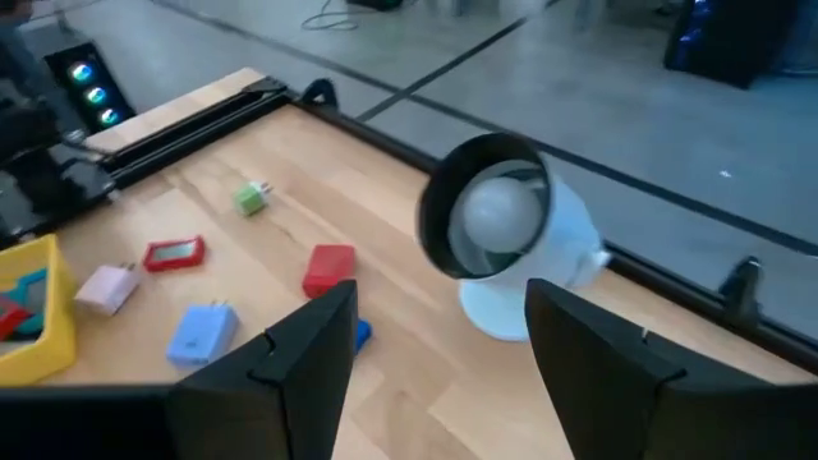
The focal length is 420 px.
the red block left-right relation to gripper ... left
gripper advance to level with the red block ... 294 millimeters
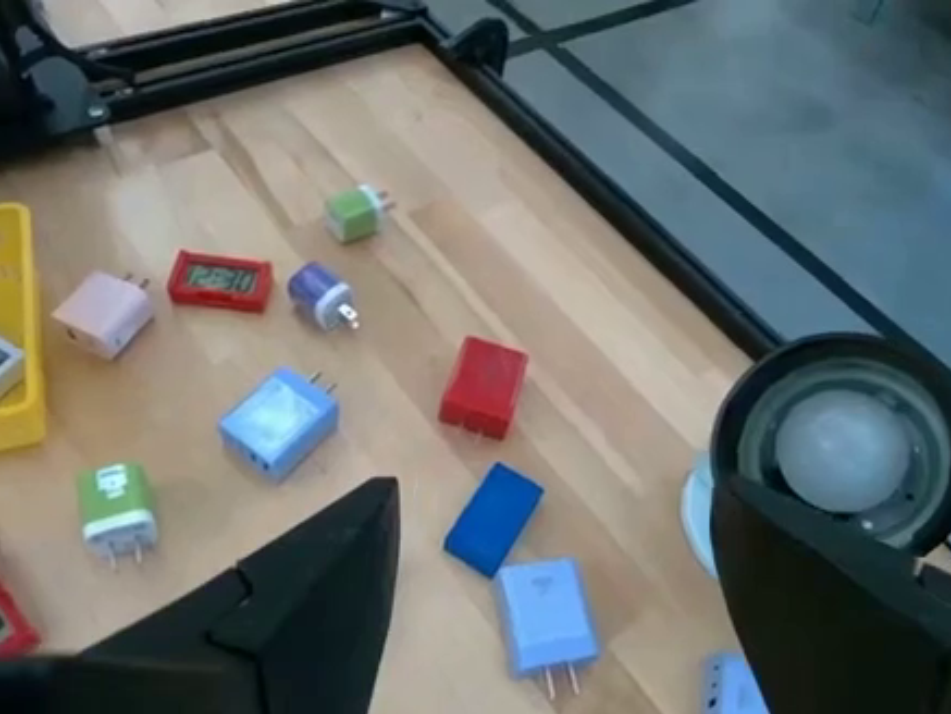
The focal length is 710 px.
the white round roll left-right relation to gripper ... right
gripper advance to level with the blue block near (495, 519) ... 267 millimeters
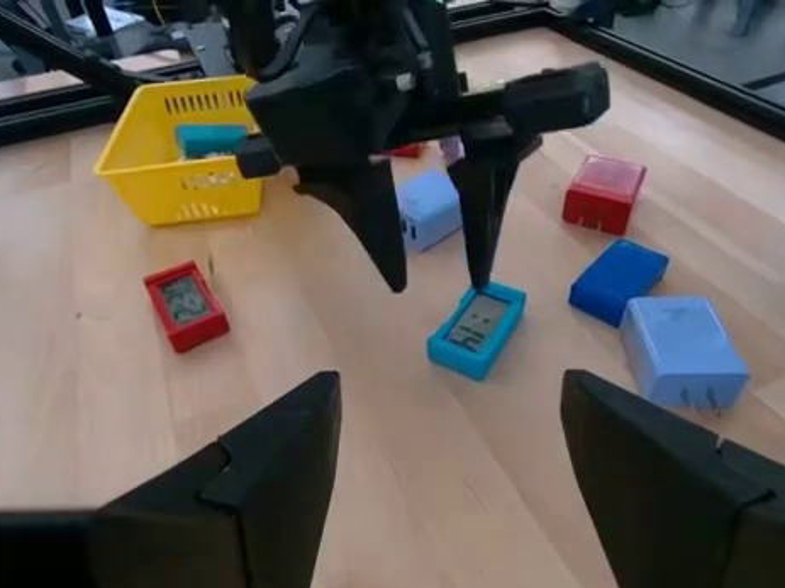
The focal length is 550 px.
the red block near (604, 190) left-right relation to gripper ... right
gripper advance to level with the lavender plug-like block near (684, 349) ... 155 millimeters
